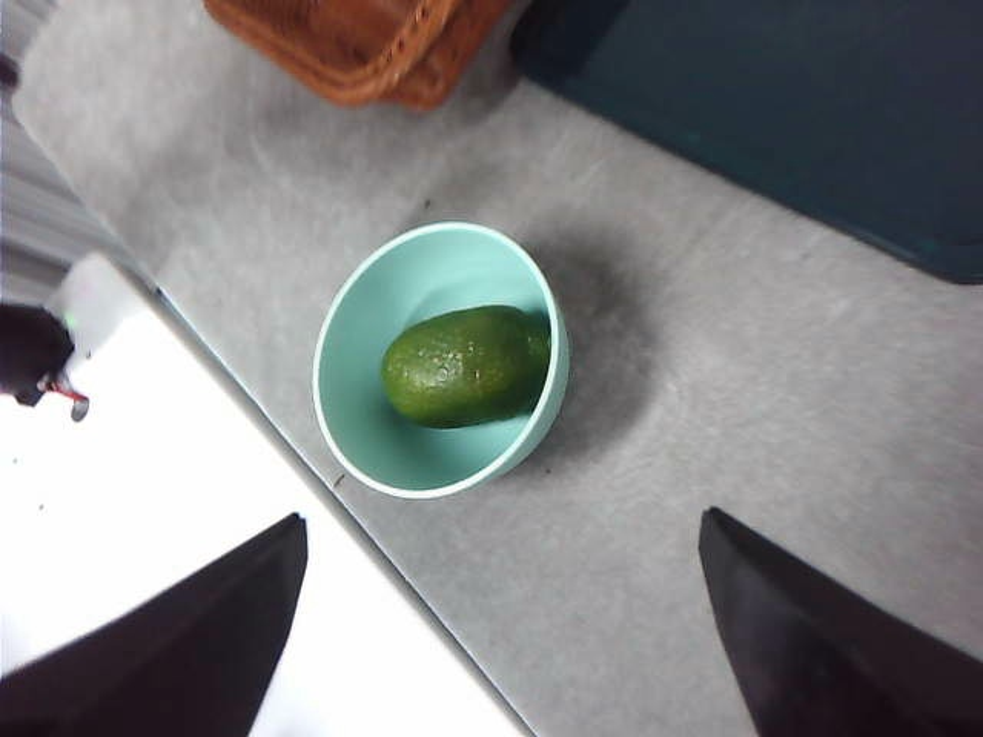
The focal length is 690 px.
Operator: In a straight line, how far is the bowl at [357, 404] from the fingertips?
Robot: That's about 21 cm.
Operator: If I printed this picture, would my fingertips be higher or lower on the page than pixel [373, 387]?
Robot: The fingertips are lower in the picture.
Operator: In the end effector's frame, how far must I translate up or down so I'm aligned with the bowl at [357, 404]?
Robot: The gripper should go 6 cm down.
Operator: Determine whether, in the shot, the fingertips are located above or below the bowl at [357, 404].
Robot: In the shot, the fingertips are below the bowl at [357, 404].
